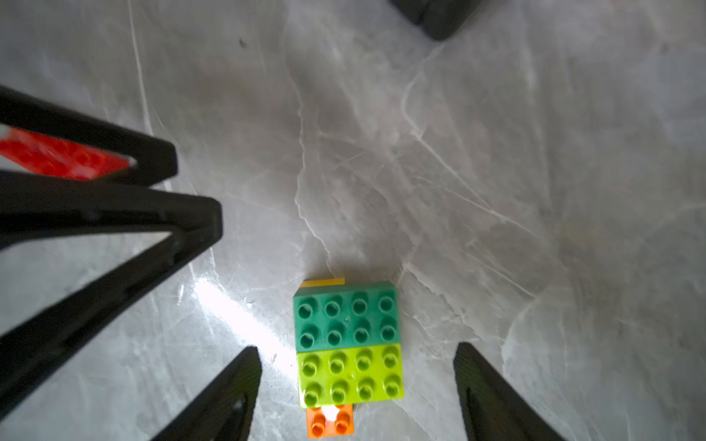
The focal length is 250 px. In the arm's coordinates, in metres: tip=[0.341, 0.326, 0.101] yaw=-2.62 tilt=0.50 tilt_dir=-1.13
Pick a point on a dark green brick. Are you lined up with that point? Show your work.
Dark green brick: at (346, 319)
Where the gripper would land: (348, 312)
Error right in the image ≈ -0.001 m
Error up in the image ≈ -0.004 m
Image right, in the arm's axes = (cos(yaw), sin(yaw)) = (cos(-2.62), sin(-2.62)) = (-0.867, -0.498)
Image up, in the arm's axes = (-sin(yaw), cos(yaw)) = (0.498, -0.867)
Move = error right × image right + error up × image up = -0.001 × (-0.867, -0.498) + (-0.004) × (0.498, -0.867) = (-0.001, 0.004) m
Goal = tip + move = (0.341, 0.326) + (-0.001, 0.004) = (0.340, 0.330) m
Distance to move = √((-0.001)² + 0.004²) = 0.004 m
Lined up (within 0.02 m)? 0.004 < 0.02, so yes
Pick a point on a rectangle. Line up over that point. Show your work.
Rectangle: at (349, 344)
Where the gripper would land: (348, 312)
Error right in the image ≈ 0.001 m
Error up in the image ≈ -0.018 m
Image right, in the arm's axes = (cos(yaw), sin(yaw)) = (cos(-2.62), sin(-2.62)) = (-0.867, -0.498)
Image up, in the arm's axes = (-sin(yaw), cos(yaw)) = (0.498, -0.867)
Move = error right × image right + error up × image up = 0.001 × (-0.867, -0.498) + (-0.018) × (0.498, -0.867) = (-0.010, 0.015) m
Goal = tip + move = (0.341, 0.326) + (-0.010, 0.015) = (0.331, 0.341) m
Distance to move = √((-0.010)² + 0.015²) = 0.018 m
Lined up to begin with (within 0.02 m)? 0.018 < 0.02, so yes
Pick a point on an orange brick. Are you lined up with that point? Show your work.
Orange brick: at (330, 422)
Where the gripper would land: (348, 312)
Error right in the image ≈ -0.011 m
Error up in the image ≈ -0.072 m
Image right, in the arm's axes = (cos(yaw), sin(yaw)) = (cos(-2.62), sin(-2.62)) = (-0.867, -0.498)
Image up, in the arm's axes = (-sin(yaw), cos(yaw)) = (0.498, -0.867)
Move = error right × image right + error up × image up = -0.011 × (-0.867, -0.498) + (-0.072) × (0.498, -0.867) = (-0.026, 0.068) m
Goal = tip + move = (0.341, 0.326) + (-0.026, 0.068) = (0.315, 0.394) m
Distance to move = √((-0.026)² + 0.068²) = 0.073 m
Lined up (within 0.02 m)? 0.073 ≥ 0.02, so no
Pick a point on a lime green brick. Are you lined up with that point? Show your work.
Lime green brick: at (349, 376)
Where the gripper would land: (348, 312)
Error right in the image ≈ 0.001 m
Error up in the image ≈ -0.036 m
Image right, in the arm's axes = (cos(yaw), sin(yaw)) = (cos(-2.62), sin(-2.62)) = (-0.867, -0.498)
Image up, in the arm's axes = (-sin(yaw), cos(yaw)) = (0.498, -0.867)
Move = error right × image right + error up × image up = 0.001 × (-0.867, -0.498) + (-0.036) × (0.498, -0.867) = (-0.019, 0.031) m
Goal = tip + move = (0.341, 0.326) + (-0.019, 0.031) = (0.322, 0.357) m
Distance to move = √((-0.019)² + 0.031²) = 0.036 m
Lined up (within 0.02 m)? 0.036 ≥ 0.02, so no
